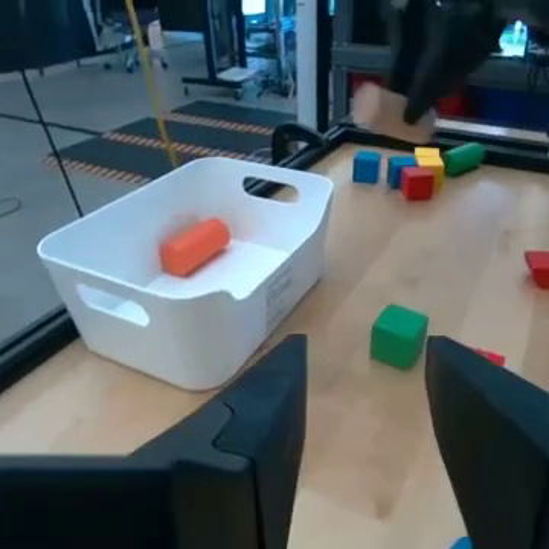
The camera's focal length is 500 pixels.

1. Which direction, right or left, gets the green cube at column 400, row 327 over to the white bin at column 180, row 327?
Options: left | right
left
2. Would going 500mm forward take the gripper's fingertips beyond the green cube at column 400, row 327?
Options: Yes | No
Yes
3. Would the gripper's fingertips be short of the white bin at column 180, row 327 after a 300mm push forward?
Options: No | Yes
No
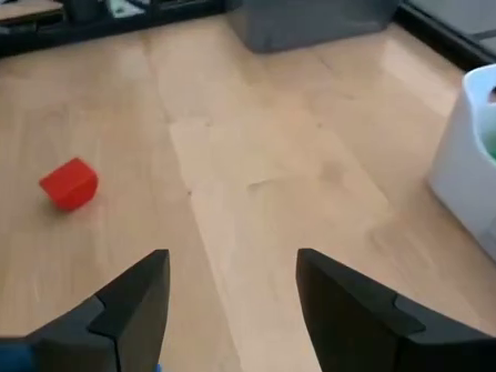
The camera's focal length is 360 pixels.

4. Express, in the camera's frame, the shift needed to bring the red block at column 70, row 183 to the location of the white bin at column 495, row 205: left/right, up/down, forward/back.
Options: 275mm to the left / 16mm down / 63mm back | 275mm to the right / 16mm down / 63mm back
275mm to the right / 16mm down / 63mm back
